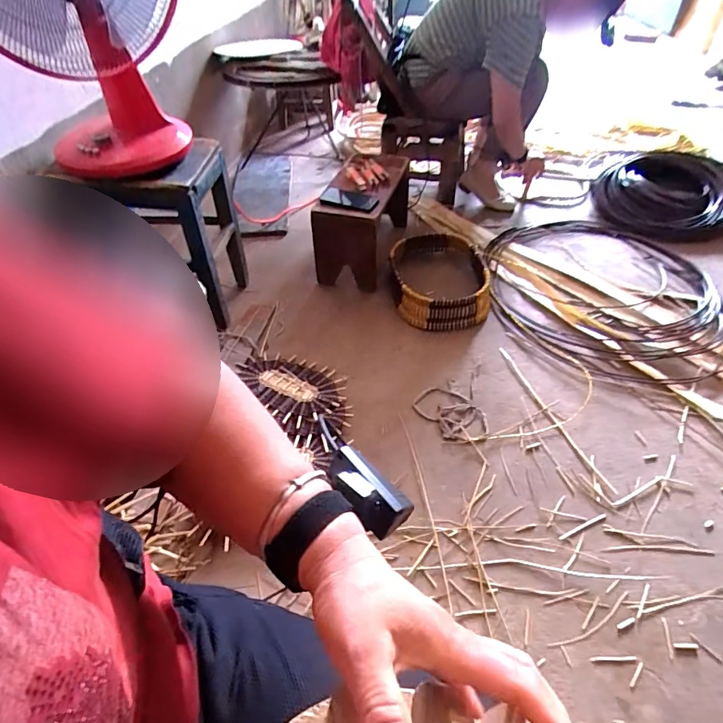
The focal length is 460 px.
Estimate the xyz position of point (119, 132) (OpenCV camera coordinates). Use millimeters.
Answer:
(-593, -559, 1123)

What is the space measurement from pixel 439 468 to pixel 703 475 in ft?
1.883

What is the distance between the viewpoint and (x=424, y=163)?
1893 mm

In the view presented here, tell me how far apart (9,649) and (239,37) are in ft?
9.080

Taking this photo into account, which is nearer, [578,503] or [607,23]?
[578,503]

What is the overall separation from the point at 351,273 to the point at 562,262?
70.5 cm

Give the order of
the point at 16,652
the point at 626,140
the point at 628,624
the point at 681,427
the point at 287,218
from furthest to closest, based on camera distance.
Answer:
the point at 626,140, the point at 287,218, the point at 681,427, the point at 628,624, the point at 16,652

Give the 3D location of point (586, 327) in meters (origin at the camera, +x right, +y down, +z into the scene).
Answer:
(0.645, -0.097, 1.313)

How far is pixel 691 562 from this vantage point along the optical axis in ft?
2.875

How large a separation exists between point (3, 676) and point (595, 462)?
109.7cm

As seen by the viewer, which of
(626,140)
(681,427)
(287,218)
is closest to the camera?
(681,427)

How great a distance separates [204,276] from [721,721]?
54.23 inches

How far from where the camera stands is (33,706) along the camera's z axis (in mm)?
159

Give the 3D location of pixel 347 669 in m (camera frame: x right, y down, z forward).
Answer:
(-0.007, 0.153, 0.229)

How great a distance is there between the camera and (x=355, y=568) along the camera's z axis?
271 mm

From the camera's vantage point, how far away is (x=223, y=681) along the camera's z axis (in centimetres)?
35.3

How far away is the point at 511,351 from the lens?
1.282 metres

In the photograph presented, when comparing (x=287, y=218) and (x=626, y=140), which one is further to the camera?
(x=626, y=140)

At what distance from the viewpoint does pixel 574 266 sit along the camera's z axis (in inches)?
60.15

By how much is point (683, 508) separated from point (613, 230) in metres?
1.126

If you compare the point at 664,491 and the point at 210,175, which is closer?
the point at 664,491

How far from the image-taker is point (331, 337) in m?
1.324

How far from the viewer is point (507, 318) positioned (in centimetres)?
135.9
